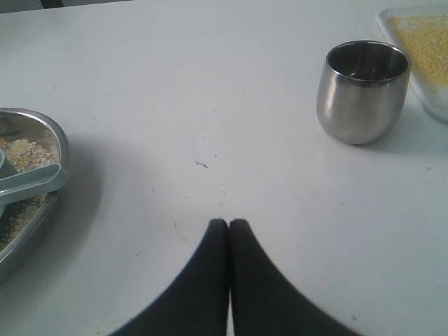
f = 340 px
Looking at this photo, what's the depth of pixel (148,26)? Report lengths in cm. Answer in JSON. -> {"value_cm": 56.5}
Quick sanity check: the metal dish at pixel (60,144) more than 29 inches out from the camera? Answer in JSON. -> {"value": false}
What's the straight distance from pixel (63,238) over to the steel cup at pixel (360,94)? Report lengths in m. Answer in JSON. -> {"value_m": 0.266}
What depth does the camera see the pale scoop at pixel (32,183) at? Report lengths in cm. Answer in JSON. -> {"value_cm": 26.7}
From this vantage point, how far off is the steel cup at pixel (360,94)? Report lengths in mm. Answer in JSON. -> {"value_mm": 281}
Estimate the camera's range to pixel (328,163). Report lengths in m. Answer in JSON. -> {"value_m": 0.316}
